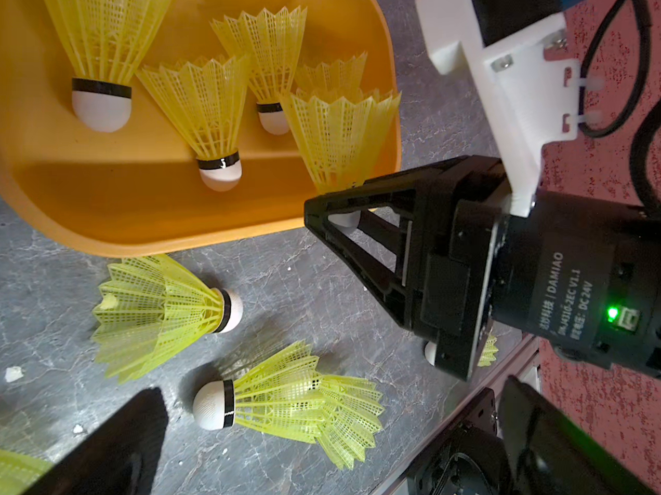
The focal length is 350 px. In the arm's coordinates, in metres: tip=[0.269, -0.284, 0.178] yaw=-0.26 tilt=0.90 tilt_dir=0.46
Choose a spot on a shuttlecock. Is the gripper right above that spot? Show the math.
Shuttlecock: pixel (107, 1)
Spot straight below the gripper: (178, 325)
Gap right in the picture ≈ -0.038 m
Gap up in the picture ≈ 0.143 m
Picture right, in the arm's axes = (cos(yaw), sin(yaw)) = (cos(-0.26), sin(-0.26)) = (0.966, -0.257)
Picture up, in the arm's axes = (-sin(yaw), cos(yaw)) = (0.257, 0.966)
Move = gap right * picture right + gap up * picture up = -0.038 * (0.966, -0.257) + 0.143 * (0.257, 0.966) = (0.000, 0.148) m
New position = tip + move = (0.269, -0.284) + (0.000, 0.148) = (0.269, -0.136) m
Distance to move = sqrt(0.000^2 + 0.148^2) = 0.148 m
Lined up (within 0.02 m)? 0.148 >= 0.02, so no
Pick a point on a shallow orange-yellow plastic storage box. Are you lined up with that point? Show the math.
Shallow orange-yellow plastic storage box: pixel (115, 193)
Spot straight below the gripper: (178, 325)
Gap right in the picture ≈ -0.022 m
Gap up in the picture ≈ 0.066 m
Picture right, in the arm's axes = (cos(yaw), sin(yaw)) = (cos(-0.26), sin(-0.26)) = (0.966, -0.257)
Picture up, in the arm's axes = (-sin(yaw), cos(yaw)) = (0.257, 0.966)
Move = gap right * picture right + gap up * picture up = -0.022 * (0.966, -0.257) + 0.066 * (0.257, 0.966) = (-0.004, 0.069) m
New position = tip + move = (0.269, -0.284) + (-0.004, 0.069) = (0.265, -0.215) m
Distance to move = sqrt((-0.004)^2 + 0.069^2) = 0.069 m
Lined up (within 0.02 m)? 0.069 >= 0.02, so no
